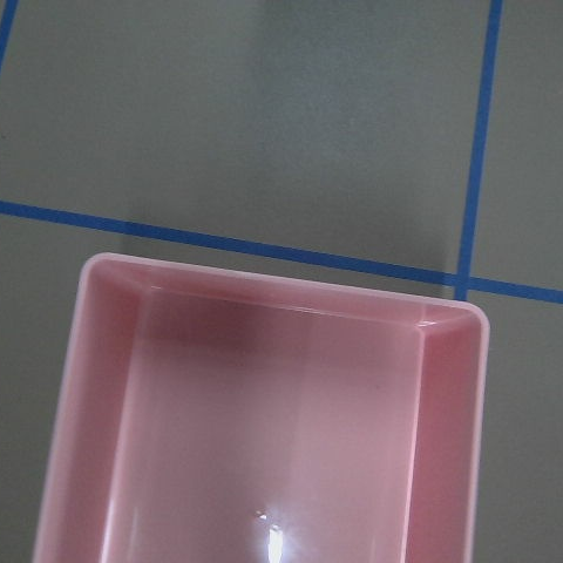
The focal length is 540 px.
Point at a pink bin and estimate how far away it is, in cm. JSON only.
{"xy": [252, 416], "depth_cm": 41.5}
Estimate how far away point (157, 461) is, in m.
0.41
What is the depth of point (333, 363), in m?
0.42
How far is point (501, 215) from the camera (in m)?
0.44
